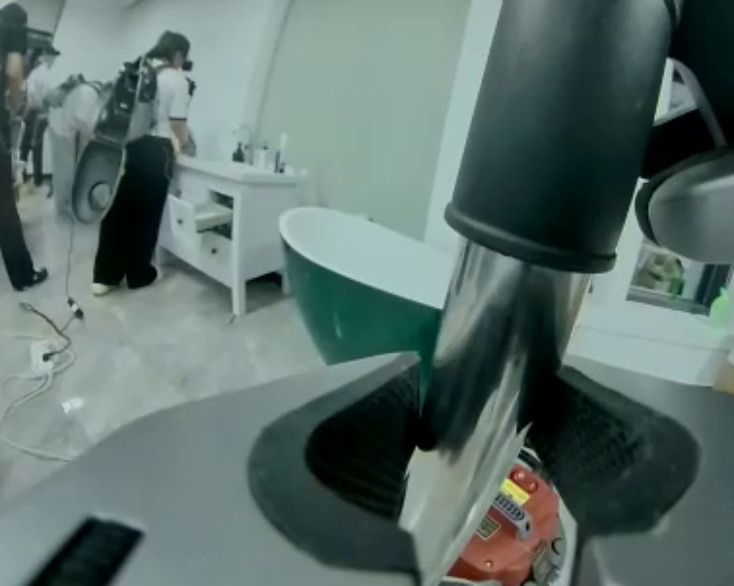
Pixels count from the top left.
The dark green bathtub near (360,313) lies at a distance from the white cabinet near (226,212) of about 1.01 m.
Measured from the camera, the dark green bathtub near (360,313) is 0.99 m away.
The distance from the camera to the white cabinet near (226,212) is 1.53 m.
